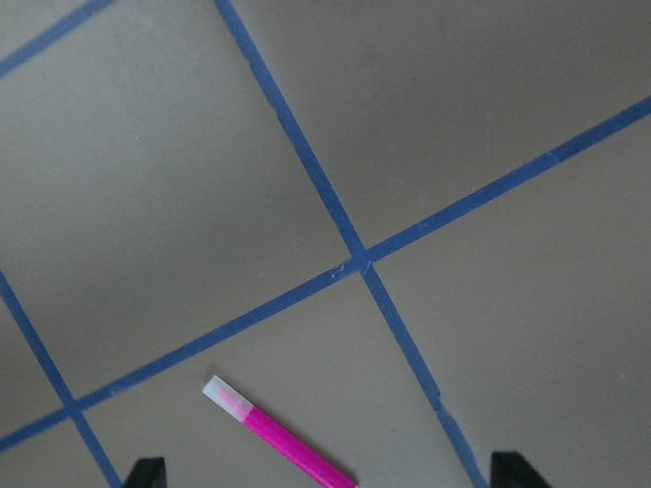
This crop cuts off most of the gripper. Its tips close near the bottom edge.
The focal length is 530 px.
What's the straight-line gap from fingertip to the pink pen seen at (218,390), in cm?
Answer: 23.1 cm
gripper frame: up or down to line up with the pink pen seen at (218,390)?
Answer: down
